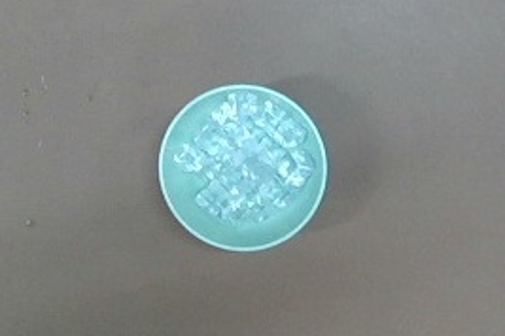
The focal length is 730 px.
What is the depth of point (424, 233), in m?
0.639
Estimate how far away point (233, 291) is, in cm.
64.6
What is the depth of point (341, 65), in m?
0.624
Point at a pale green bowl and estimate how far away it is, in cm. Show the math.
Pixel: (178, 182)
Edges: (159, 168), (328, 168)
Size in the image = 328 − 159 = 169 px
Physical size ≈ 13.6 cm
Depth = focal length × physical size / size in the image = 730 × 13.6 / 169 = 58.7 cm
